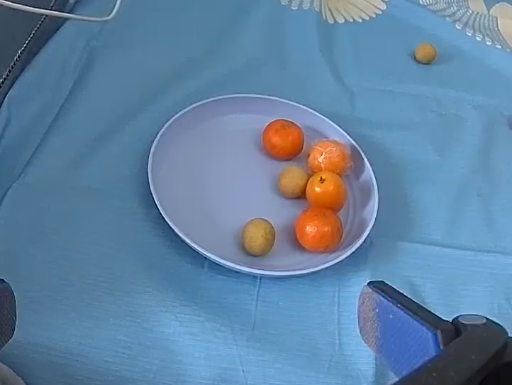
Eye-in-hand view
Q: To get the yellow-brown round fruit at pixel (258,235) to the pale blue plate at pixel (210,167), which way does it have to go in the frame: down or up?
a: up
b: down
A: a: up
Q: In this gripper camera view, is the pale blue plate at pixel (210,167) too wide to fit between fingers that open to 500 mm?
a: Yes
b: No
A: b: No
